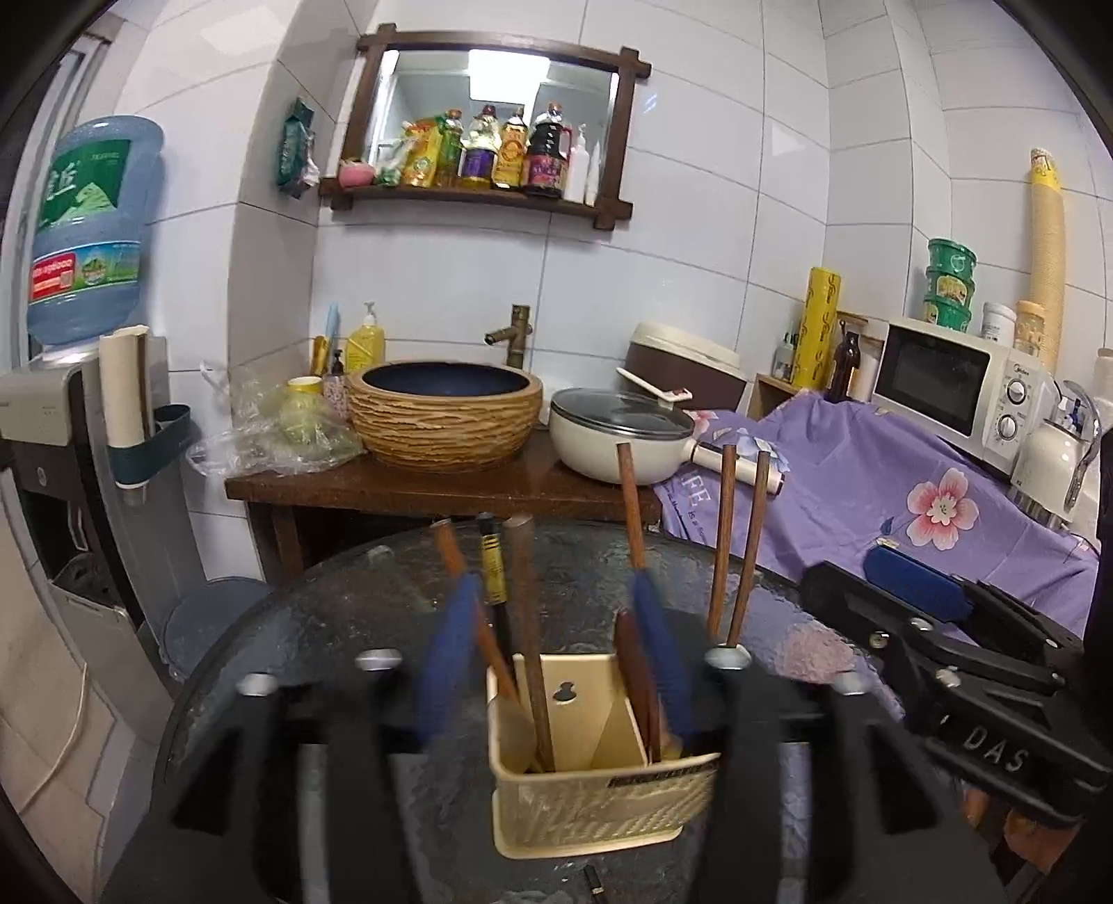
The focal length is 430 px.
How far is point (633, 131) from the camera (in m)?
0.860
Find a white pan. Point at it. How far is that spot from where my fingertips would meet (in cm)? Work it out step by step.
Where the fingertips would meet: at (555, 578), depth ≈ 13.1 cm
White pan: at (589, 422), depth ≈ 72.3 cm
Forward = object depth − fingertip depth = 72.3 − 13.1 = 59.2 cm
Right of the fingertips ≈ 5.7 cm
Down from the fingertips ≈ -11.2 cm
Distance = √(forward² + right² + down²) = √(59.2² + 5.7² + (-11.2)²) = 60.5 cm
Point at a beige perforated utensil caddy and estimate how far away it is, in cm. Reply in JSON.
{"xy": [604, 798], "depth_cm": 15.2}
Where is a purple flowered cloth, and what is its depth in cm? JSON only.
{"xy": [871, 478], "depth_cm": 73.3}
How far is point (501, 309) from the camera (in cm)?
101.0
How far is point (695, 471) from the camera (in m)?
0.780
